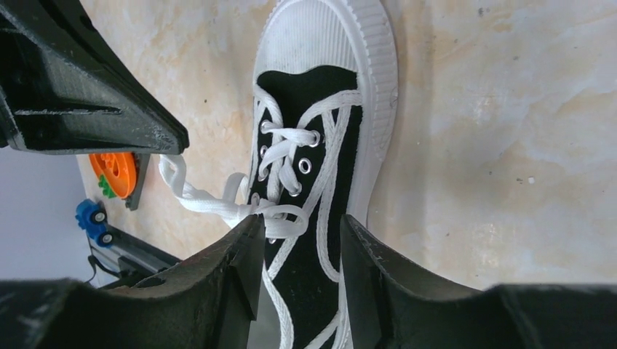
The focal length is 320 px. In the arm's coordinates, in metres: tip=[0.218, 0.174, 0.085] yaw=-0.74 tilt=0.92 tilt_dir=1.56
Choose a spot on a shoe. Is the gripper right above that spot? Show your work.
Shoe: pixel (324, 75)
Going straight down, the gripper lands at: (327, 209)
Error right in the picture: about -0.008 m
Error up in the picture: about 0.068 m
Picture right, in the arm's axes = (cos(yaw), sin(yaw)) = (cos(-0.74), sin(-0.74)) = (0.738, -0.674)
Picture up, in the arm's axes = (-sin(yaw), cos(yaw)) = (0.674, 0.738)
Move = error right * picture right + error up * picture up = -0.008 * (0.738, -0.674) + 0.068 * (0.674, 0.738) = (0.040, 0.056) m
New position = tip + move = (0.218, 0.174) + (0.040, 0.056) = (0.258, 0.230) m
Distance to move = sqrt(0.040^2 + 0.056^2) = 0.069 m
Lined up (within 0.02 m)? 0.069 >= 0.02, so no
